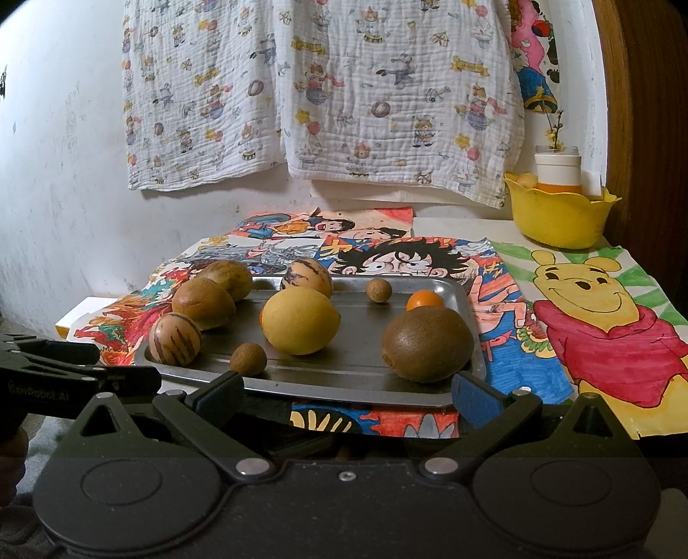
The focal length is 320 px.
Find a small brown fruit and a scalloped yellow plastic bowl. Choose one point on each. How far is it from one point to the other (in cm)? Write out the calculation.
Small brown fruit: at (249, 360), depth: about 23.2 cm
Scalloped yellow plastic bowl: at (562, 220), depth: about 38.9 cm
Gap across the image: about 42.4 cm
Depth gap = 38.9 - 23.2 = 15.7 cm
Total distance = sqrt(gap across the image^2 + depth gap^2) = sqrt(42.4^2 + 15.7^2) = 45.2 cm
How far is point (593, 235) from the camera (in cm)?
38.6
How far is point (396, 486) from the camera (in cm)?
5.0
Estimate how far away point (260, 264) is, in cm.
45.3
